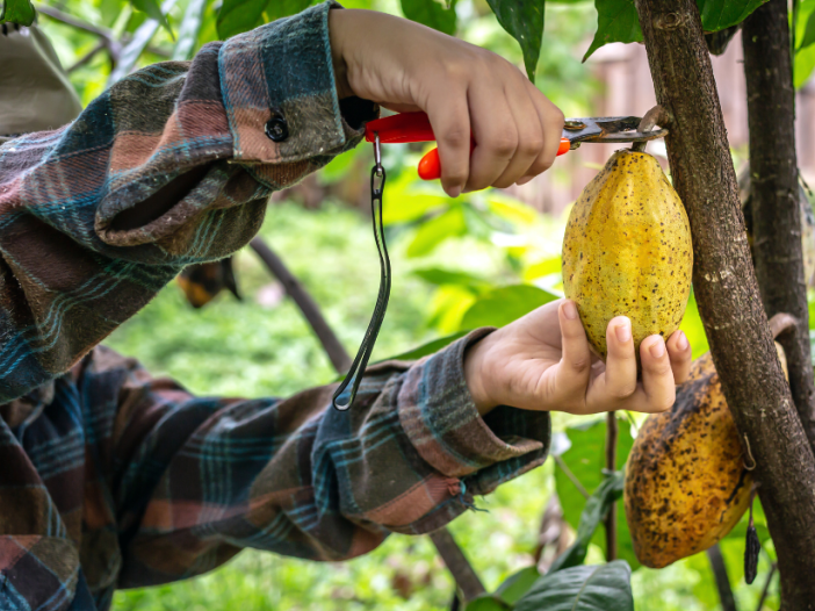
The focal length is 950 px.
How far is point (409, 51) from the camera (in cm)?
49.9
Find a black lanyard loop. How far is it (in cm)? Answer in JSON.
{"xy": [382, 289], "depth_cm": 52.0}
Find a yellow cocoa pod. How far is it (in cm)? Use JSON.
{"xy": [686, 473], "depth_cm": 67.9}
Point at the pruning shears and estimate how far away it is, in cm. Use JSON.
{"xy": [567, 143], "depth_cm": 53.4}
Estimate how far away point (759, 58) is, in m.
0.67
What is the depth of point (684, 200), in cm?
54.8
